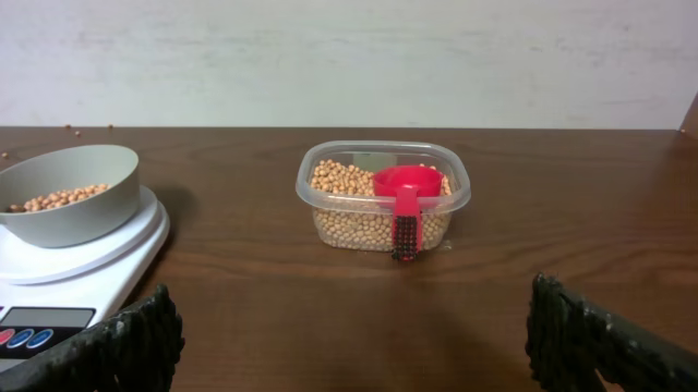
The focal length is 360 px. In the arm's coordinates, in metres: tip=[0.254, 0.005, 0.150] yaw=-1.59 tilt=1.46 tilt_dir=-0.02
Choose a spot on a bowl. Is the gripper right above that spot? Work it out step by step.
Bowl: pixel (83, 167)
Spot straight below the gripper: below the image
Error right in the image ≈ -0.268 m
Error up in the image ≈ 0.253 m
Image right, in the arm's axes = (cos(yaw), sin(yaw)) = (cos(-1.59), sin(-1.59)) = (-0.019, -1.000)
Image up, in the arm's axes = (-sin(yaw), cos(yaw)) = (1.000, -0.019)
Move = error right × image right + error up × image up = -0.268 × (-0.019, -1.000) + 0.253 × (1.000, -0.019) = (0.258, 0.263) m
Goal = tip + move = (0.254, 0.005) + (0.258, 0.263) = (0.512, 0.268) m
Length of the move = √(0.258² + 0.263²) = 0.368 m
Lined up (within 0.02 m)? 0.368 ≥ 0.02, so no
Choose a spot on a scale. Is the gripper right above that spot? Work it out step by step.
Scale: pixel (67, 284)
Spot straight below the gripper: below the image
Error right in the image ≈ -0.229 m
Error up in the image ≈ 0.142 m
Image right, in the arm's axes = (cos(yaw), sin(yaw)) = (cos(-1.59), sin(-1.59)) = (-0.019, -1.000)
Image up, in the arm's axes = (-sin(yaw), cos(yaw)) = (1.000, -0.019)
Move = error right × image right + error up × image up = -0.229 × (-0.019, -1.000) + 0.142 × (1.000, -0.019) = (0.146, 0.226) m
Goal = tip + move = (0.254, 0.005) + (0.146, 0.226) = (0.400, 0.231) m
Length of the move = √(0.146² + 0.226²) = 0.269 m
Lined up (within 0.02 m)? 0.269 ≥ 0.02, so no
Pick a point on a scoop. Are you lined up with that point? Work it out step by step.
Scoop: pixel (408, 183)
Spot straight below the gripper: below the image
Error right in the image ≈ 0.058 m
Error up in the image ≈ 0.240 m
Image right, in the arm's axes = (cos(yaw), sin(yaw)) = (cos(-1.59), sin(-1.59)) = (-0.019, -1.000)
Image up, in the arm's axes = (-sin(yaw), cos(yaw)) = (1.000, -0.019)
Move = error right × image right + error up × image up = 0.058 × (-0.019, -1.000) + 0.240 × (1.000, -0.019) = (0.239, -0.063) m
Goal = tip + move = (0.254, 0.005) + (0.239, -0.063) = (0.493, -0.058) m
Length of the move = √(0.239² + (-0.063)²) = 0.247 m
Lined up (within 0.02 m)? 0.247 ≥ 0.02, so no
